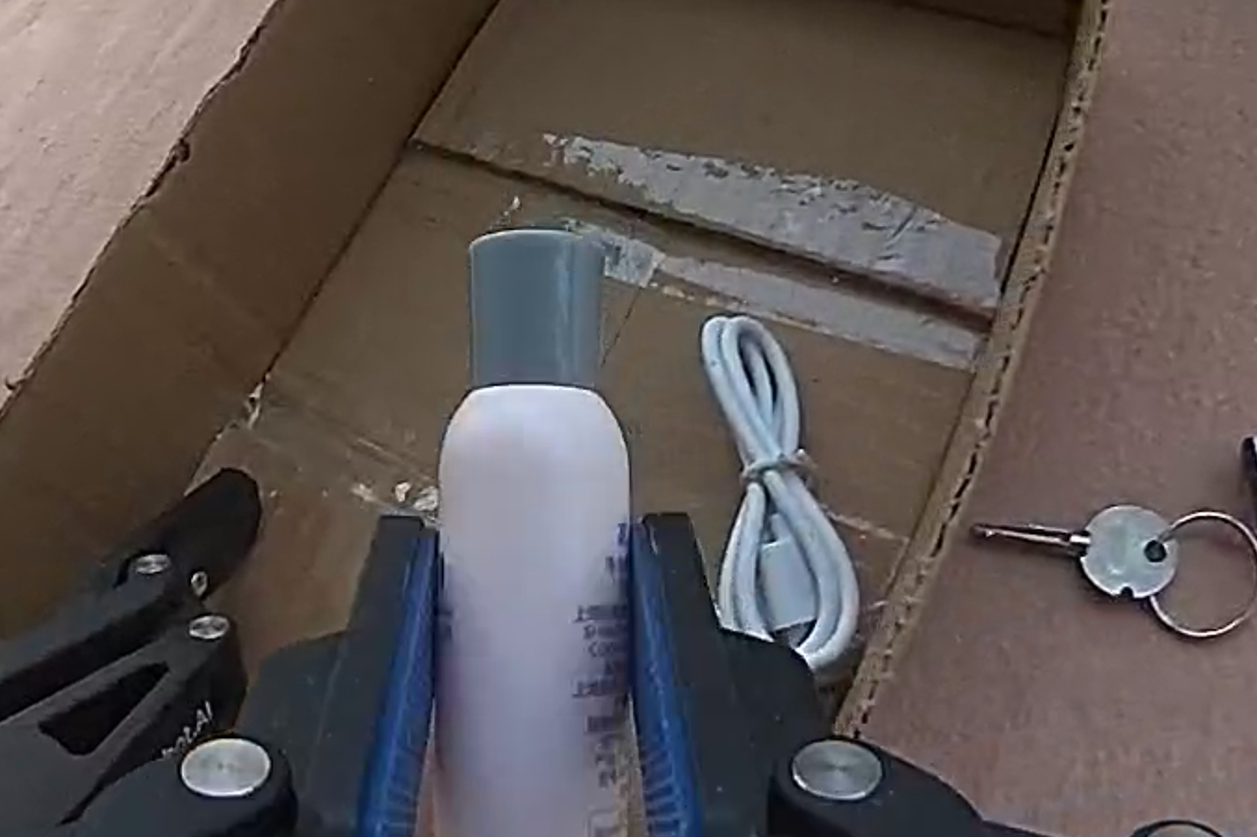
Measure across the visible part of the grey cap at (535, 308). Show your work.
Actual size: about 1.5 cm
Edge pixels: (470, 308), (598, 308)
Size in the image = 598 - 470 = 128 px
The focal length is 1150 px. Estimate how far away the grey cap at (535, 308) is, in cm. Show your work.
Depth = focal length * actual size / size in the image = 1150 * 1.5 / 128 = 13.5 cm
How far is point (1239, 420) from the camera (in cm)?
20.6
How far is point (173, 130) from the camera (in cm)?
33.7
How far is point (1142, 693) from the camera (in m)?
0.186
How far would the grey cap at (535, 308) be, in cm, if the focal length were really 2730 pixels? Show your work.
Depth = focal length * actual size / size in the image = 2730 * 1.5 / 128 = 32.0 cm
